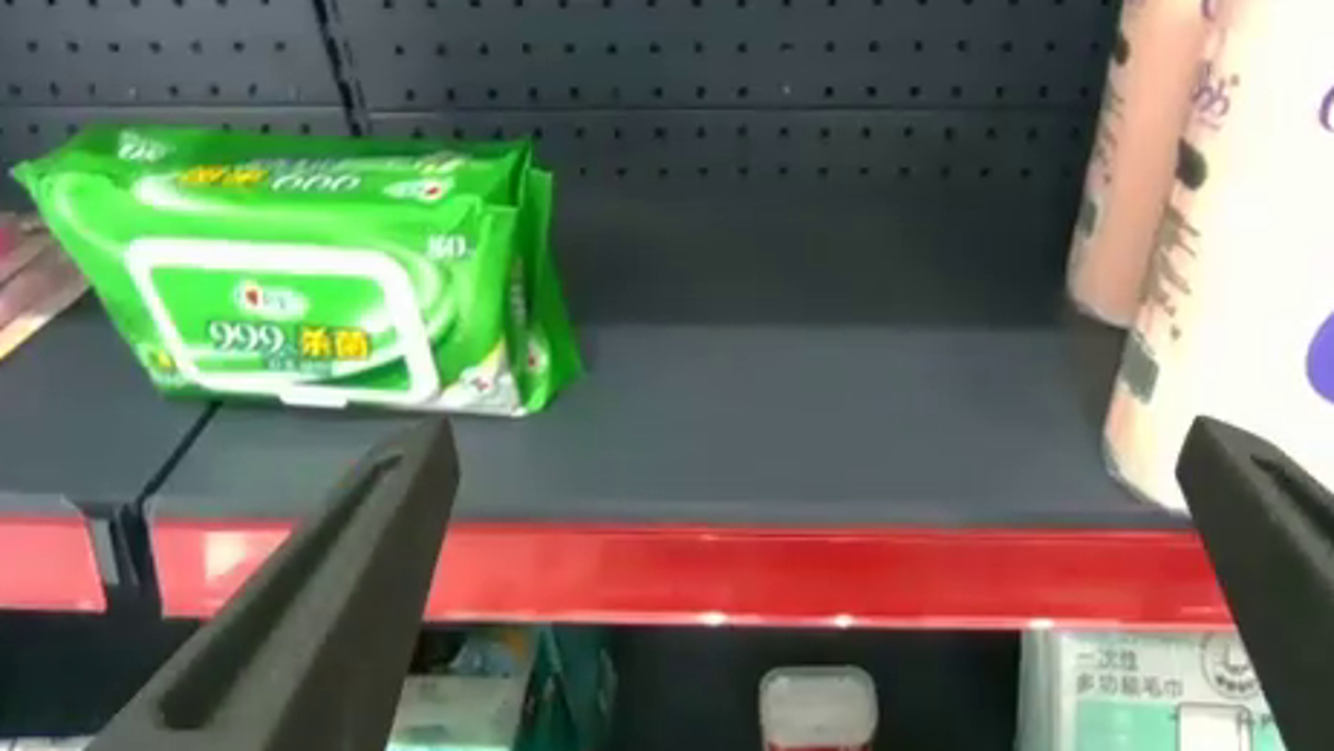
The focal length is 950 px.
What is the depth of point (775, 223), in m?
0.54
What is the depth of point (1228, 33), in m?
0.27
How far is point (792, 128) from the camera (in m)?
0.55
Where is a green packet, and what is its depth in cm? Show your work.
Location: (321, 270)
Edge pixels: (290, 402), (301, 137)
Size in pixels = √((301 − 290)² + (402 − 137)²) = 265 px
True size ≈ 11.0 cm
Distance from the camera = focal length × true size ÷ size in pixels = 950 × 11.0 ÷ 265 = 39.4 cm
